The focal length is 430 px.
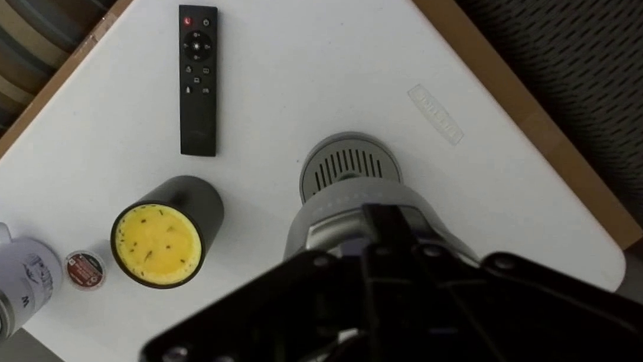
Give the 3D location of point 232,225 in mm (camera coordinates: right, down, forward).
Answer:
(-104, 52, 505)

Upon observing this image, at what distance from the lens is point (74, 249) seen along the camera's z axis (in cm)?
51.7

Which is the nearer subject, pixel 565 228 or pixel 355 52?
pixel 355 52

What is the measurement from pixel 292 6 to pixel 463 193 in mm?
273

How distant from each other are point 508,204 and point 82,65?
492 millimetres

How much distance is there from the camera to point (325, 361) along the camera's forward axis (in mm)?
89

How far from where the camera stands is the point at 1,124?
1.772 ft

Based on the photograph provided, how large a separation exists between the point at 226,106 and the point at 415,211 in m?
0.343

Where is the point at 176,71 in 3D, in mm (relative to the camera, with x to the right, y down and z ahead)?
(-154, -117, 457)

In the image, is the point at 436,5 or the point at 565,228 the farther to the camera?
the point at 565,228

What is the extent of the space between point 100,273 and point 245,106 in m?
0.247

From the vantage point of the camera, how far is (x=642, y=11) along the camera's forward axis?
487 millimetres

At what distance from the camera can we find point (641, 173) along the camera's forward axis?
539mm

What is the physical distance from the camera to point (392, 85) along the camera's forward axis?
458mm

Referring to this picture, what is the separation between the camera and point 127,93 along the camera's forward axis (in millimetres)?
465

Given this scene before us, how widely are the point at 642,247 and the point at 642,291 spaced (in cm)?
13.3

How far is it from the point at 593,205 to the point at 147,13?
545 mm

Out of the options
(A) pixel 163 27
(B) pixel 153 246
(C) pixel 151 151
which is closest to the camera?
(B) pixel 153 246

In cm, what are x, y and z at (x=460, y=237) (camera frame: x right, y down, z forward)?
(16.0, 6.5, 50.6)

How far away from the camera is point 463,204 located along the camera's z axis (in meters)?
0.494

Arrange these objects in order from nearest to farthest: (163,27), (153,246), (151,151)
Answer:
1. (153,246)
2. (163,27)
3. (151,151)

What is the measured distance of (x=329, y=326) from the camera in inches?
4.87
